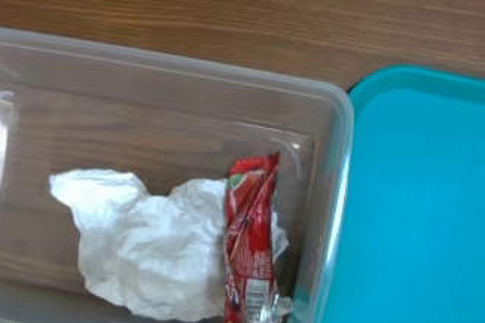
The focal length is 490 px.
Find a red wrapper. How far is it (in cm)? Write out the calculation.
Pixel: (253, 173)
Edges: (223, 244), (271, 244)
Size in the image = 271 - 223 = 48 px
Physical size ~ 3.5 cm
Depth = focal length * physical size / size in the image = 490 * 3.5 / 48 = 35.7 cm
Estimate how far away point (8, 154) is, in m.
0.399
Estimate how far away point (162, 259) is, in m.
0.346
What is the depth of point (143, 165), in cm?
39.0
